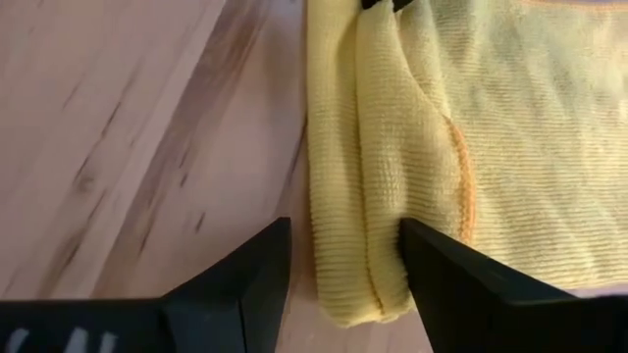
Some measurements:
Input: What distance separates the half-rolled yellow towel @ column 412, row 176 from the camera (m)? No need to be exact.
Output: 0.11 m
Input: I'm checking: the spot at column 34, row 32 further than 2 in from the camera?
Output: yes
